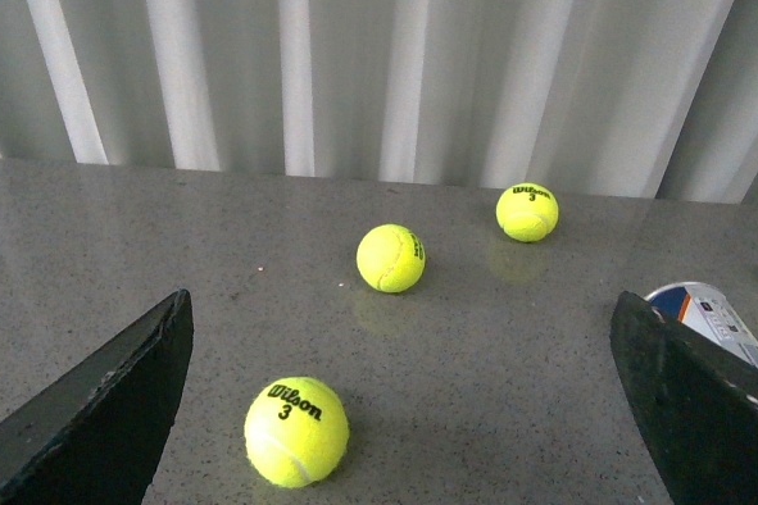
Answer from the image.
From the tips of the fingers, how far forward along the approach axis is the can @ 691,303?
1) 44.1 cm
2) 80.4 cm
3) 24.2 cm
3
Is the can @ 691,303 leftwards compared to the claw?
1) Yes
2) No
2
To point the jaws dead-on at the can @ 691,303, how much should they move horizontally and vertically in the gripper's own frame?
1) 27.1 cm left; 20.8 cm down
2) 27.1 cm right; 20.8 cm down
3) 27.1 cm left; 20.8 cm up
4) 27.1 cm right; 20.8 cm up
2
